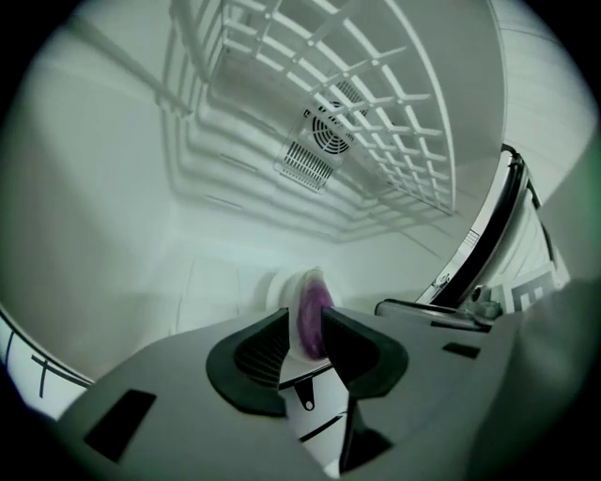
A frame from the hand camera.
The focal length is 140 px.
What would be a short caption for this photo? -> Gripper and purple item inside a white compartment
Which of the two, pixel <403, 224> or the point seen at <319, 142>, is further from the camera? Tell me briefly. -> That would be pixel <403, 224>.
Kindly provide the distance between pixel <202, 149> and the point seen at <319, 142>. Report lengths in millimetres. Tell me briefly. -> About 166 millimeters apart.
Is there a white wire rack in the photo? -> Yes, there is
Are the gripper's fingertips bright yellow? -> No, the gripper's fingertips are black.
